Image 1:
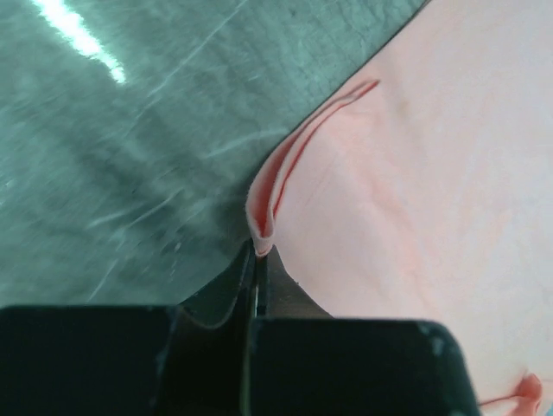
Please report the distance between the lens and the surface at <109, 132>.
13.3 centimetres

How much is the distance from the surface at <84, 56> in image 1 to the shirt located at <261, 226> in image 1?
10.6 centimetres

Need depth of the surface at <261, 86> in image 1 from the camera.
15.9 centimetres

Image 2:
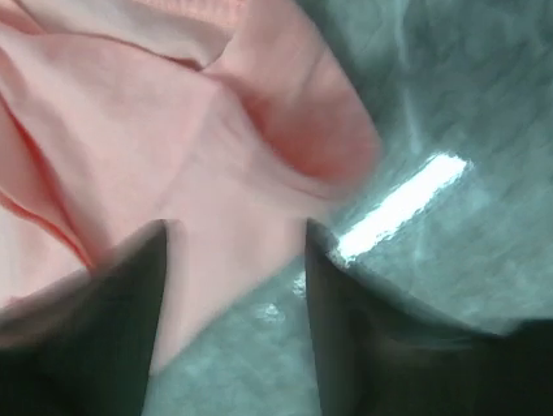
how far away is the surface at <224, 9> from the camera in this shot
17.7 centimetres

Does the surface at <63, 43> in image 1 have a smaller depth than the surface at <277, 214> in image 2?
yes

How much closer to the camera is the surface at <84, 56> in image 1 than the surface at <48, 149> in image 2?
10.5 centimetres

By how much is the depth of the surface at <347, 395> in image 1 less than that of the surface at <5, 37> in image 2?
17.5 centimetres

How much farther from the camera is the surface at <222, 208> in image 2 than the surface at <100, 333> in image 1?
18.2 centimetres

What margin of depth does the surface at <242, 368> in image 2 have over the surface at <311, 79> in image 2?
9.2 centimetres

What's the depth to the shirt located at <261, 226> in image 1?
17.9 centimetres

